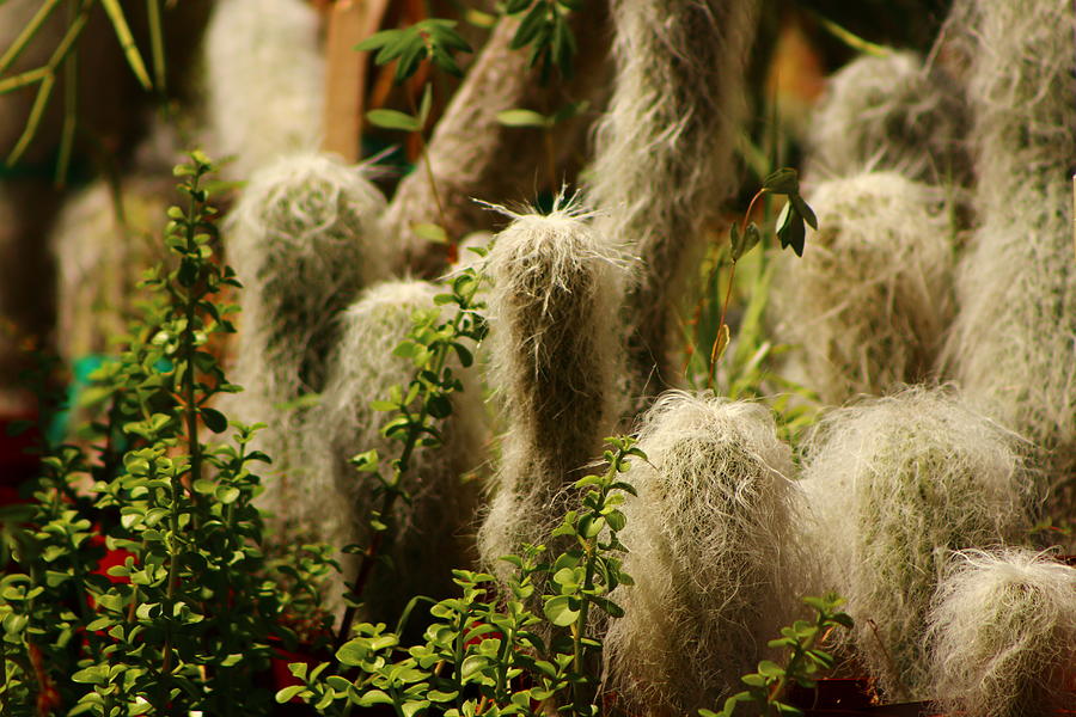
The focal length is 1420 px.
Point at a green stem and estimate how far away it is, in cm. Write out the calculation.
Location: (434, 185)
Endpoints: (409, 92), (454, 262)
Apparent size = √((454 − 409)² + (262 − 92)²) = 176 px
True size ≈ 7.5 cm
Depth = focal length × true size ÷ apparent size = 1420 × 7.5 ÷ 176 = 60.5 cm
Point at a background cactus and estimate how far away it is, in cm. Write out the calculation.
Location: (550, 368)
Endpoints: (532, 540), (568, 207)
Apparent size = √((568 − 532)² + (540 − 207)²) = 335 px
True size ≈ 11.8 cm
Depth = focal length × true size ÷ apparent size = 1420 × 11.8 ÷ 335 = 50.0 cm
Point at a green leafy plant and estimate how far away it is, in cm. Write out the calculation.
Location: (416, 411)
Endpoints: (337, 644), (470, 271)
Apparent size = √((470 − 337)² + (644 − 271)²) = 396 px
True size ≈ 14.4 cm
Depth = focal length × true size ÷ apparent size = 1420 × 14.4 ÷ 396 = 51.6 cm
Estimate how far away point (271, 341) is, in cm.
60.9
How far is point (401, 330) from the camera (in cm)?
56.0
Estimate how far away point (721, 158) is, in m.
0.566
